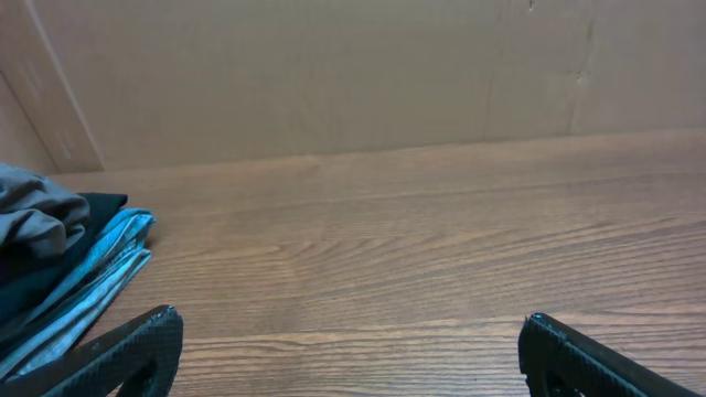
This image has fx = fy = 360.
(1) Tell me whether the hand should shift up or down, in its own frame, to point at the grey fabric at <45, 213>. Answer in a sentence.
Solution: In the tool frame, the vertical direction toward the grey fabric at <45, 213> is down.
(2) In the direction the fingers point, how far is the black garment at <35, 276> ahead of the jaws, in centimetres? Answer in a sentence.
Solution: Along the gripper's pointing direction, the black garment at <35, 276> lies ahead of the fingertips by 14.5 centimetres.
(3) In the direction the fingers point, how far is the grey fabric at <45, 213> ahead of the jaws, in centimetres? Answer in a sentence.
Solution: Along the gripper's pointing direction, the grey fabric at <45, 213> lies ahead of the fingertips by 17.4 centimetres.
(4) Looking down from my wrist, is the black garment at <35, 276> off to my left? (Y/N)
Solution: Y.
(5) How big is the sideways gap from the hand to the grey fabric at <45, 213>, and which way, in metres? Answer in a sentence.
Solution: Compared with the fingertips, the grey fabric at <45, 213> sits off to the side by 0.242 metres to the left.
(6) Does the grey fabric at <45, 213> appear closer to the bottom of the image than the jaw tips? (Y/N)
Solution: N.
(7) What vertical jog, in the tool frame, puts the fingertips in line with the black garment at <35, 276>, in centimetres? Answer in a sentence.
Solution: The gripper's vertical error to the black garment at <35, 276>, expressed in its own frame, is 9.9 centimetres down.
